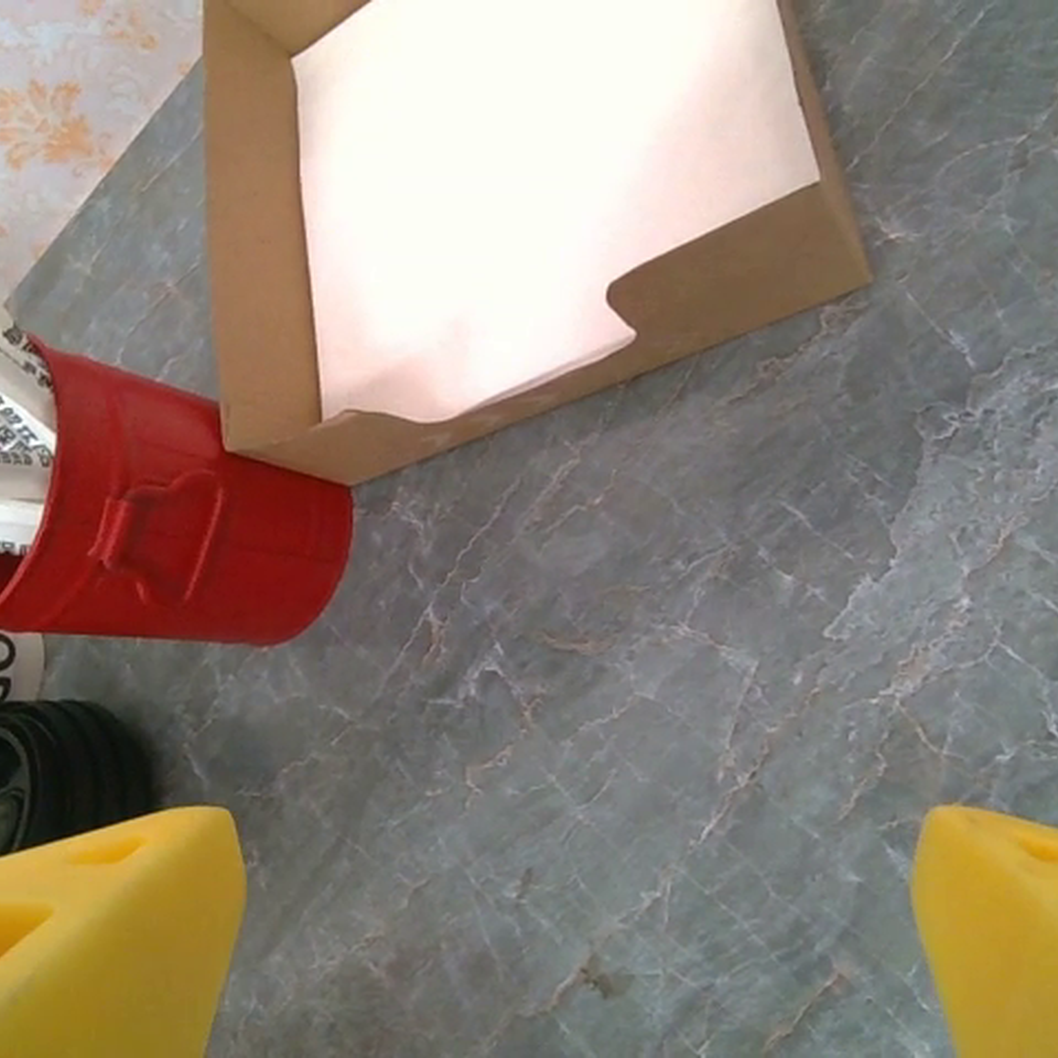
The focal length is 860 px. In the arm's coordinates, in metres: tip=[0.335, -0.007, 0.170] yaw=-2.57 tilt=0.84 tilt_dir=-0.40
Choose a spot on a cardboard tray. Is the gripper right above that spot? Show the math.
Cardboard tray: pixel (261, 265)
Going straight down, the gripper lands at: (895, 761)
Offset right in the picture ≈ -0.210 m
Offset up in the picture ≈ 0.179 m
Picture right, in the arm's axes = (cos(yaw), sin(yaw)) = (cos(-2.57), sin(-2.57)) = (-0.841, -0.541)
Picture up, in the arm's axes = (-sin(yaw), cos(yaw)) = (0.541, -0.841)
Move = offset right · picture right + offset up · picture up = -0.210 · (-0.841, -0.541) + 0.179 · (0.541, -0.841) = (0.273, -0.037) m
Target = tip + move = (0.335, -0.007) + (0.273, -0.037) = (0.608, -0.044) m
Length of the move = √(0.273² + (-0.037)²) = 0.275 m
Lined up (within 0.02 m)? 0.275 ≥ 0.02, so no
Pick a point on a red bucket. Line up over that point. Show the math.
Red bucket: pixel (148, 541)
Going straight down, the gripper lands at: (895, 761)
Offset right in the picture ≈ -0.191 m
Offset up in the picture ≈ 0.062 m
Picture right, in the arm's axes = (cos(yaw), sin(yaw)) = (cos(-2.57), sin(-2.57)) = (-0.841, -0.541)
Picture up, in the arm's axes = (-sin(yaw), cos(yaw)) = (0.541, -0.841)
Move = offset right · picture right + offset up · picture up = -0.191 · (-0.841, -0.541) + 0.062 · (0.541, -0.841) = (0.194, 0.051) m
Target = tip + move = (0.335, -0.007) + (0.194, 0.051) = (0.529, 0.044) m
Length of the move = √(0.194² + 0.051²) = 0.201 m
Lined up to begin with (within 0.02 m)? 0.201 ≥ 0.02, so no
